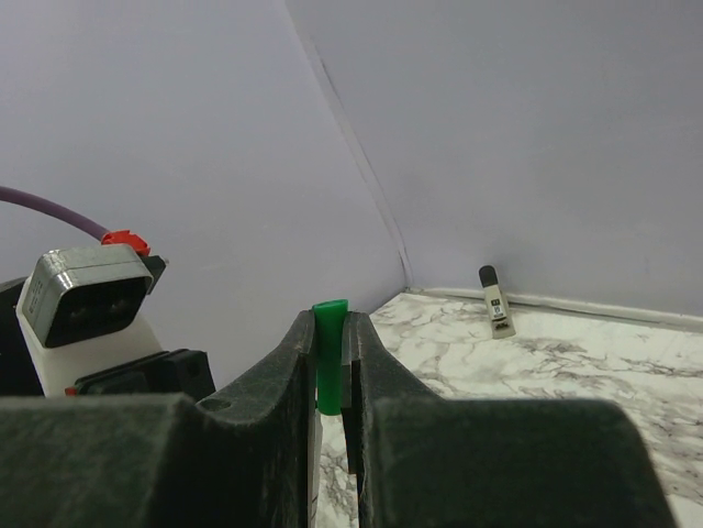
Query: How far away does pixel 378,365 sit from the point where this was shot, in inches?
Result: about 4 in
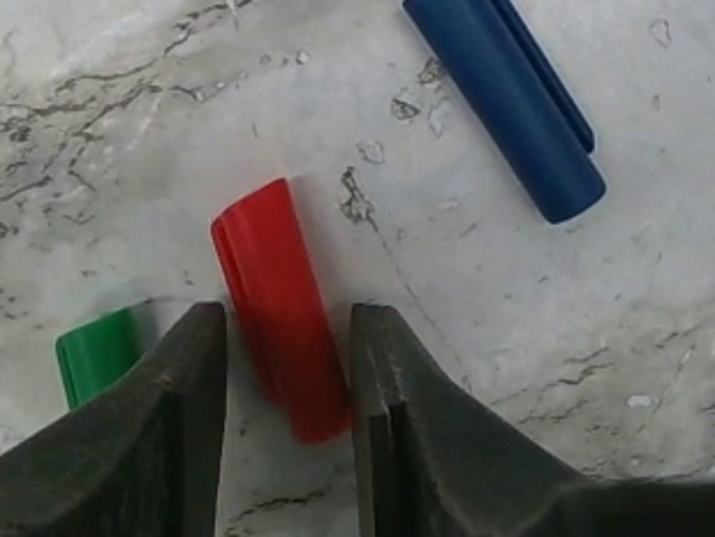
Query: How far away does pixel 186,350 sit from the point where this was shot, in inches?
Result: about 5 in
